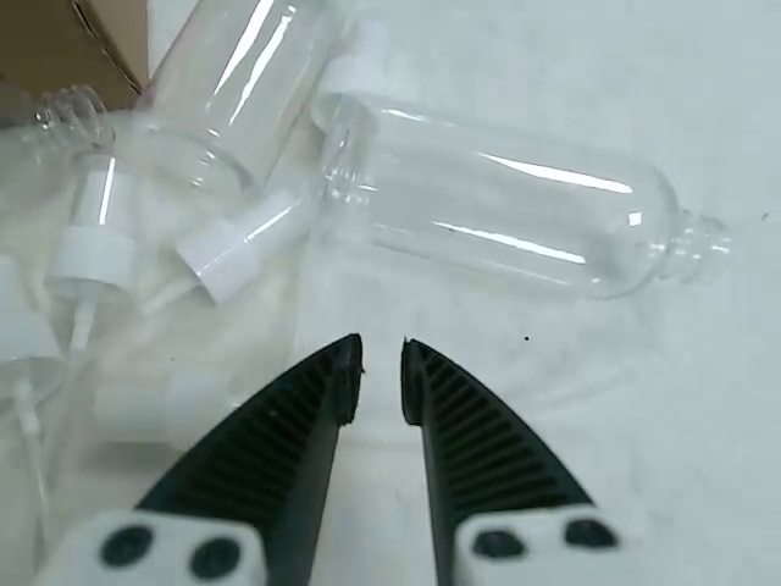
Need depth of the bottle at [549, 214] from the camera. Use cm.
19.4 centimetres
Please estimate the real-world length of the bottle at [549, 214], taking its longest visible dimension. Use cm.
14.2 centimetres
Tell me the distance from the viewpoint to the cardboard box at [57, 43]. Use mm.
168 millimetres
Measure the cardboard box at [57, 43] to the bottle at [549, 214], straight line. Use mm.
167 millimetres
